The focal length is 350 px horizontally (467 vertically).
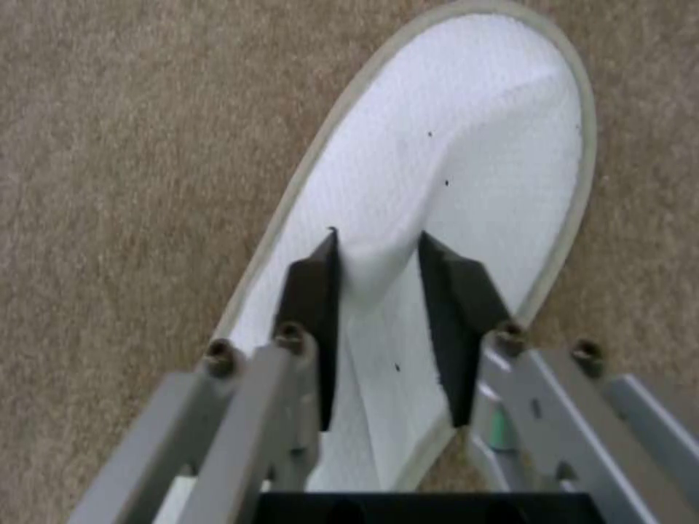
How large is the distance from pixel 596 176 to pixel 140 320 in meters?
0.226

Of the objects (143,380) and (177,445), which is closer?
(177,445)

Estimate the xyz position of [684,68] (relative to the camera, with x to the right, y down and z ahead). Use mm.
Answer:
(166, -71, 172)

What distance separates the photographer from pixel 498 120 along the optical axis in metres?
0.149

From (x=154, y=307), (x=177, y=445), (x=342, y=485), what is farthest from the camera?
(x=154, y=307)

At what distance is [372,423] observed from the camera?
5.51 inches

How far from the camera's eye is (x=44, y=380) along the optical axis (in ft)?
0.555

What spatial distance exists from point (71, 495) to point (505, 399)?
190 millimetres

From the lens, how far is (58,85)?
0.201 m

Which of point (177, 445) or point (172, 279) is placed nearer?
point (177, 445)

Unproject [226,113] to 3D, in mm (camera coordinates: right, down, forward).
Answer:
(-66, -59, 189)

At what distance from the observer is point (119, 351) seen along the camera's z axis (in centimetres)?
16.9

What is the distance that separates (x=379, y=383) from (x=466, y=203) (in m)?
0.067

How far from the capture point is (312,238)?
0.502 ft

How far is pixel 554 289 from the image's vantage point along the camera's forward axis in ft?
0.499

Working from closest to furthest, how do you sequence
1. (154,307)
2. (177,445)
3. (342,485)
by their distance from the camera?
(177,445), (342,485), (154,307)

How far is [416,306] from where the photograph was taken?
14.6 cm

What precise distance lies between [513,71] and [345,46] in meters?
0.087

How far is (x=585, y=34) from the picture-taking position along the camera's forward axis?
17.8 cm

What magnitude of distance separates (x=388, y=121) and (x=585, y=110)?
98 millimetres

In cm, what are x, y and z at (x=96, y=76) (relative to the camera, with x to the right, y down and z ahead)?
(-14.5, -7.9, 20.0)

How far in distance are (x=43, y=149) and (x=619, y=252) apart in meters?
0.298

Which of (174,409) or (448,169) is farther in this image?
(448,169)
